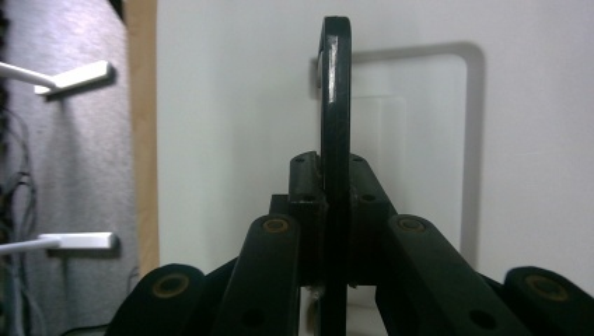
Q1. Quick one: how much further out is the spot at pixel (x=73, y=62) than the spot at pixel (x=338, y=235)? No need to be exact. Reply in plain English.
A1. Something like 136 centimeters.

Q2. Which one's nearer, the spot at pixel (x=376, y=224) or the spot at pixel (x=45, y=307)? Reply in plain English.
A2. The spot at pixel (x=376, y=224), I think.

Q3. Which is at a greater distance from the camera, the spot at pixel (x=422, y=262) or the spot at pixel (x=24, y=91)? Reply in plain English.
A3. I think the spot at pixel (x=24, y=91).

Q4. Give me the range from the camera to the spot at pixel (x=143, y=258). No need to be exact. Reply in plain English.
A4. 40 centimeters from the camera.

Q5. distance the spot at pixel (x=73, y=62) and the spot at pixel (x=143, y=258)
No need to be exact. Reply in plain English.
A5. Roughly 150 centimeters in a straight line.

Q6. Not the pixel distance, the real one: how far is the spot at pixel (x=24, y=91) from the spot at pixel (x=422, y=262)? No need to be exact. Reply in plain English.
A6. It's about 216 centimeters.

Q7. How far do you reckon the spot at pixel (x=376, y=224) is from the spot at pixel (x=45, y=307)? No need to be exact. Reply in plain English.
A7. Roughly 198 centimeters in a straight line.

